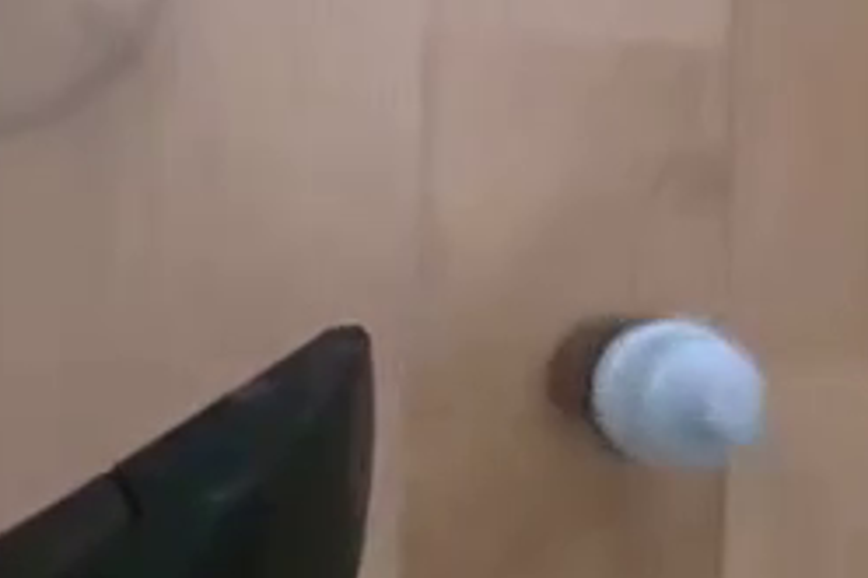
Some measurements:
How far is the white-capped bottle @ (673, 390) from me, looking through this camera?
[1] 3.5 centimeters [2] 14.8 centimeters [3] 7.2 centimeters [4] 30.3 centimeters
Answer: 2
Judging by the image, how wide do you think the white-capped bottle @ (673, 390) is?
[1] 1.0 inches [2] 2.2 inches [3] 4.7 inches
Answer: 1
